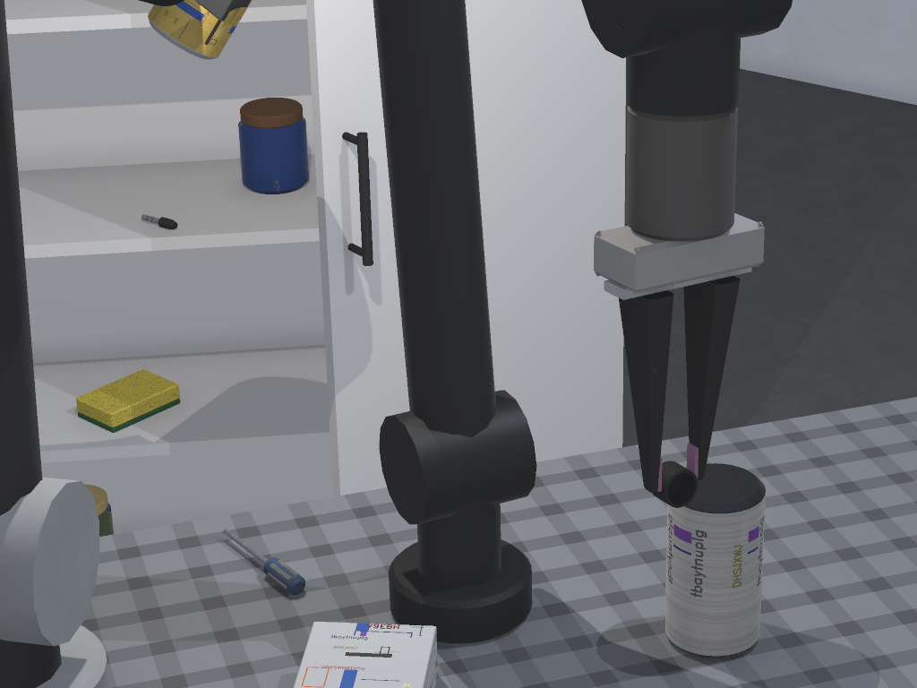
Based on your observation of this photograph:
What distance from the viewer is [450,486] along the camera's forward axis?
1.458m

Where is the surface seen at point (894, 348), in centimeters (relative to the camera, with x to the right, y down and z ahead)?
(68.3, 0.8, 336.4)

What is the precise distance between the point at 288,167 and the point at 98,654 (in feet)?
3.796

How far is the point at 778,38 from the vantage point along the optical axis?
459.2 cm

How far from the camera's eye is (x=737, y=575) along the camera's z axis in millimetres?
1453

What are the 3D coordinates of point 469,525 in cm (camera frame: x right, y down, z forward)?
(0.8, 12.6, 149.0)

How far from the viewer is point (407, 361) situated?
1469 millimetres

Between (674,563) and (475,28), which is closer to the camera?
(674,563)

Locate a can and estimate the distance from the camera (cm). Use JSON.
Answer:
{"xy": [716, 564], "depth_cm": 144.7}

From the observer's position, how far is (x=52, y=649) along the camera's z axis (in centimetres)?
141.6

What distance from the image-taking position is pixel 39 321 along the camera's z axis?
2717mm

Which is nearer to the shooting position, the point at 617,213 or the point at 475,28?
the point at 475,28

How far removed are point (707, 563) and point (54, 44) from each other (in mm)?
1394

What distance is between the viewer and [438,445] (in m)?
1.456

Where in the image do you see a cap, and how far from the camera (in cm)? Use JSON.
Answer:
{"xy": [677, 485], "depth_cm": 122.1}

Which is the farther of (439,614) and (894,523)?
(894,523)

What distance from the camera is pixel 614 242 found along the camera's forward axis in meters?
1.140

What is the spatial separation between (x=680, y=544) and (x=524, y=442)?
12.7cm

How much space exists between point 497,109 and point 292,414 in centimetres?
51.5
